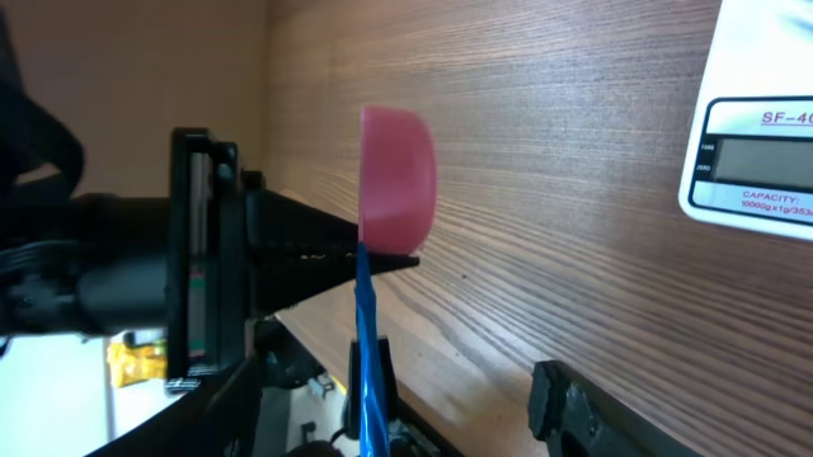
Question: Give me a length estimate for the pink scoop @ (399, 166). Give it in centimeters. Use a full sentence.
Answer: Tip to tip, the pink scoop @ (399, 166) measures about 6.1 cm.

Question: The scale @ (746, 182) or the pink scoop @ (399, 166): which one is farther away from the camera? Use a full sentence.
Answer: Of the scale @ (746, 182) and the pink scoop @ (399, 166), the one with the larger depth is the scale.

